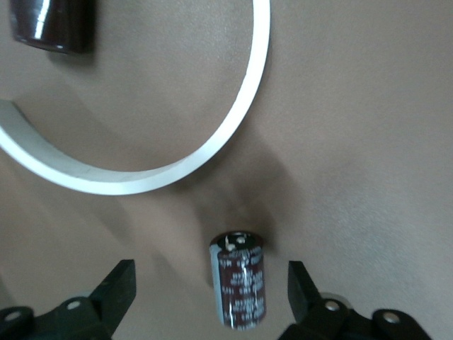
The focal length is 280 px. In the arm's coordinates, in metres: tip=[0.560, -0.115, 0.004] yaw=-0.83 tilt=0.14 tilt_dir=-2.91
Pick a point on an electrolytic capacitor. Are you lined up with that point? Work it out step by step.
Electrolytic capacitor: pixel (238, 280)
Where the gripper would land: (211, 276)
Gap right in the image ≈ 0.017 m
Gap up in the image ≈ 0.008 m
Image right, in the arm's axes = (cos(yaw), sin(yaw)) = (cos(-0.83), sin(-0.83)) = (0.675, -0.738)
Image up, in the arm's axes = (-sin(yaw), cos(yaw)) = (0.738, 0.675)
Move = gap right × image right + gap up × image up = 0.017 × (0.675, -0.738) + 0.008 × (0.738, 0.675) = (0.017, -0.007) m
Target = tip + move = (0.560, -0.115) + (0.017, -0.007) = (0.577, -0.122) m
Length of the move = √(0.017² + (-0.007)²) = 0.018 m
Lined up (within 0.02 m)? 0.018 < 0.02, so yes
